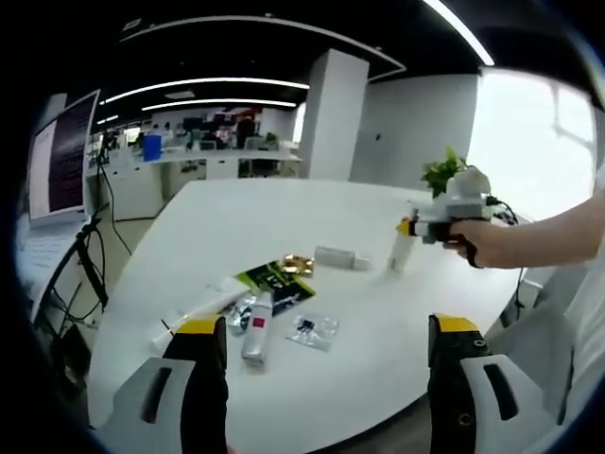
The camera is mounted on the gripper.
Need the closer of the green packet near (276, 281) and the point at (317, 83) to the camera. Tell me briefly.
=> The green packet near (276, 281) is closer to the camera.
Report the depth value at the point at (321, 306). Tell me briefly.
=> The point at (321, 306) sits about 0.31 m away.
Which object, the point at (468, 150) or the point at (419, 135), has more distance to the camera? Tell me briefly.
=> It's the point at (419, 135).
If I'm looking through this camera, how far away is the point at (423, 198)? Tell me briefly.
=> The point at (423, 198) sits about 1.34 m away.
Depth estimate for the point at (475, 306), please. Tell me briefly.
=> Roughly 0.33 m.
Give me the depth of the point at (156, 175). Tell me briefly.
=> Somewhere near 1.79 m.
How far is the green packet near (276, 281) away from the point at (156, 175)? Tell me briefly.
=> Roughly 2.59 m.
